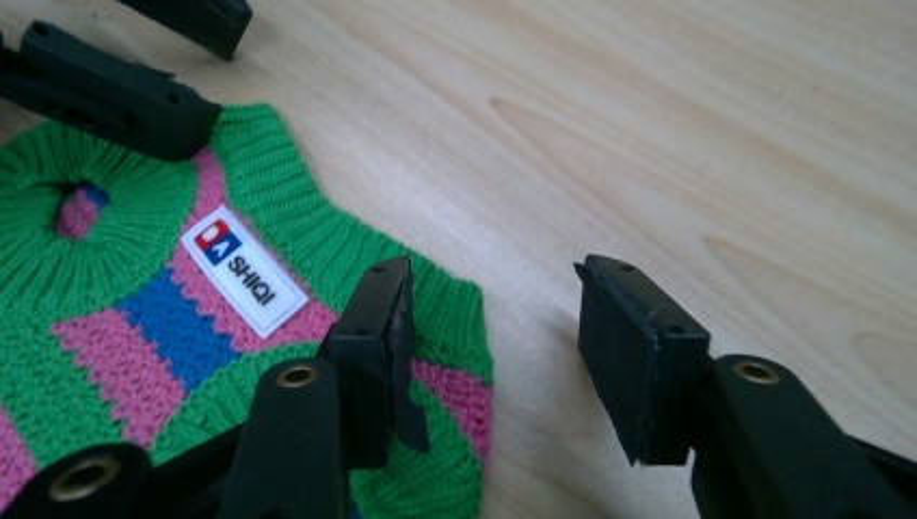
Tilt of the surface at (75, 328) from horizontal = 3 degrees
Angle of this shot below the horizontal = 63 degrees
